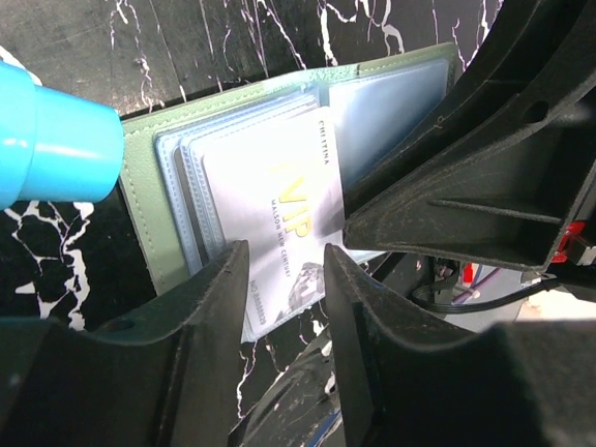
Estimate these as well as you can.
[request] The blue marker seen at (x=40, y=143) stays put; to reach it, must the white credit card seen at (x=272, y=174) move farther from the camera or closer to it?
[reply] Closer
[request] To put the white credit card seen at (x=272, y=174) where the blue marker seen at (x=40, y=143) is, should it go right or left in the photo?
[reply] Left
